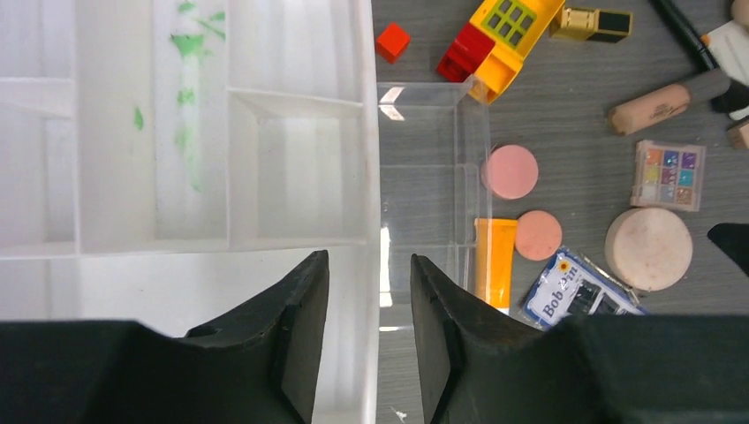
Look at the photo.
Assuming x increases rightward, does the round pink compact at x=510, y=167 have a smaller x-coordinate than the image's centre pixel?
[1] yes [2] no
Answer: [2]
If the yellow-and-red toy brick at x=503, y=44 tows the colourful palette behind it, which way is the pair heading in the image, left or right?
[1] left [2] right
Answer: [1]
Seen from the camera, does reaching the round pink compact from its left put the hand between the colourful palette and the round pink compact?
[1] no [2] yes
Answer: [1]
